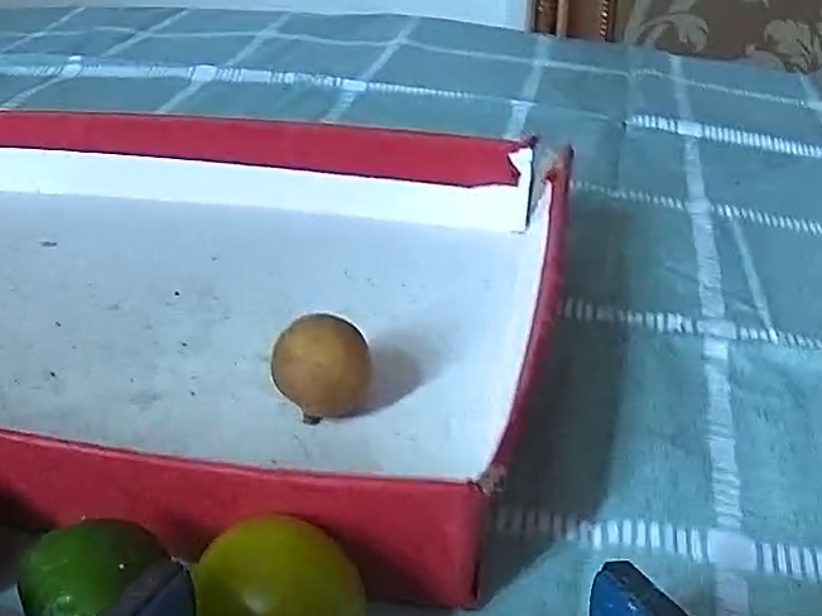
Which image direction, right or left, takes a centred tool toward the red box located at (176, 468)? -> left
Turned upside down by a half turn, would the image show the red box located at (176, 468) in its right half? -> yes
